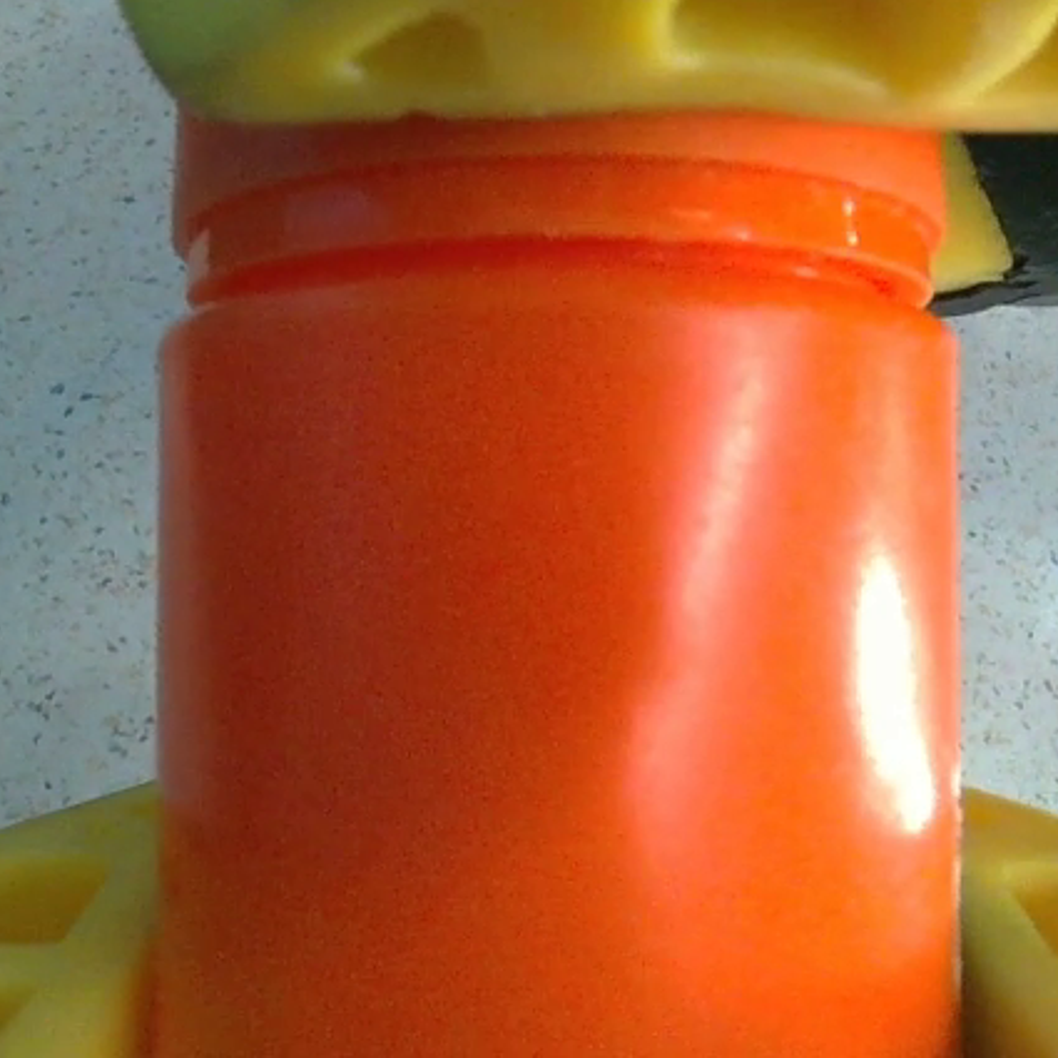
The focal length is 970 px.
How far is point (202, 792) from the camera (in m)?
0.060
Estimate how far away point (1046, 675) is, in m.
0.289
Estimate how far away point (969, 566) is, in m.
0.304
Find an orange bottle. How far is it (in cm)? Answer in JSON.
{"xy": [561, 509], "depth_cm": 5.4}
